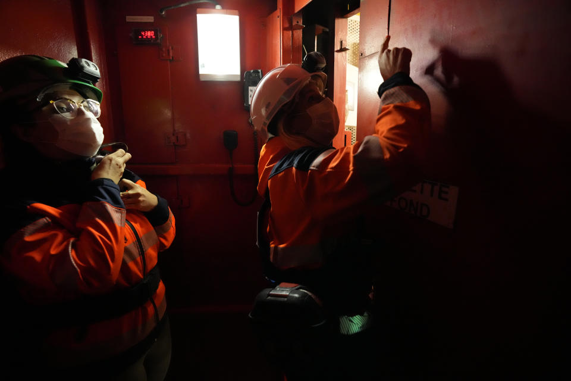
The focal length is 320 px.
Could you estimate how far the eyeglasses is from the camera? 93.5cm
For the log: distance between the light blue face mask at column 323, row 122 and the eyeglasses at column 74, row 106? 73.9cm
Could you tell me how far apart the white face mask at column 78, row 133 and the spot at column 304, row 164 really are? 66.6cm
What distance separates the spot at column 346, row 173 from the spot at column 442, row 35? 43.7cm
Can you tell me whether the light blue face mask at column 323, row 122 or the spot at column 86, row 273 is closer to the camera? The spot at column 86, row 273
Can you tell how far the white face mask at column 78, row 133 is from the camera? 93.1cm
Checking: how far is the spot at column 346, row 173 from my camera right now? 76.1cm
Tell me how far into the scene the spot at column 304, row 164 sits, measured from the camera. 82.8cm
